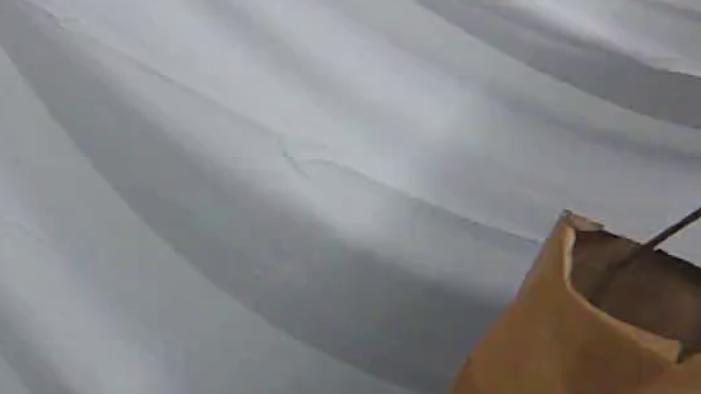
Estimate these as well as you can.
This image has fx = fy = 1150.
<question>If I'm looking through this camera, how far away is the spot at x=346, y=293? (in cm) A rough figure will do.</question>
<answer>128 cm</answer>
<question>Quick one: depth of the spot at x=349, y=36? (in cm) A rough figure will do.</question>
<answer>123 cm</answer>
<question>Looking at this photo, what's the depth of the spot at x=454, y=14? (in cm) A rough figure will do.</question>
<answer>125 cm</answer>
